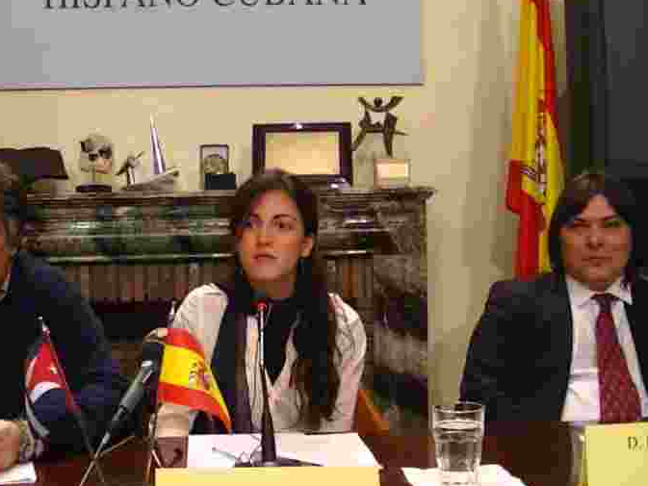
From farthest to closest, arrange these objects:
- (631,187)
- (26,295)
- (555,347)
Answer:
(631,187), (555,347), (26,295)

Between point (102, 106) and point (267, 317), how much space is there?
192 cm

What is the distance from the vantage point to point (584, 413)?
2.19m

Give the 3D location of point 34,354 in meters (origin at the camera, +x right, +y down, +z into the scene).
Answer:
(-0.43, 0.17, 1.37)

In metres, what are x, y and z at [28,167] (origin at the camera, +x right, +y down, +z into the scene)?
(-1.11, -0.28, 3.43)

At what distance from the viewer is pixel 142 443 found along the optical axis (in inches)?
64.8

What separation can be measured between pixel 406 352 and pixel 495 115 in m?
1.08

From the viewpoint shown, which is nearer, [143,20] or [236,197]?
[236,197]

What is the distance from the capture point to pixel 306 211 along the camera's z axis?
226 cm

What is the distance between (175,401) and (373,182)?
2481 mm

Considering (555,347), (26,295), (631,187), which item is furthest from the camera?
(631,187)

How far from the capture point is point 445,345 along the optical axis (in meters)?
3.90

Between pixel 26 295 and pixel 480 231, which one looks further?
pixel 480 231

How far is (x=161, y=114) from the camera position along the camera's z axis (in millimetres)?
3749

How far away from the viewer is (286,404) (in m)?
2.01

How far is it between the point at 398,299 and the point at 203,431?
1.75 metres

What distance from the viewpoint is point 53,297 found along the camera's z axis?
1.91m

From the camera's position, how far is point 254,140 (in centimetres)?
361

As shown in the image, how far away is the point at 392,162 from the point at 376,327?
64 cm

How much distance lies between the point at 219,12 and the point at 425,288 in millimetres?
1380

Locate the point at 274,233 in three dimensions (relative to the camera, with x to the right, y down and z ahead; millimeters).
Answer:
(-116, -23, 2186)

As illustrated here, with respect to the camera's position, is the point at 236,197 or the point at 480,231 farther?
the point at 480,231

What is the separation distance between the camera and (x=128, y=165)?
363cm
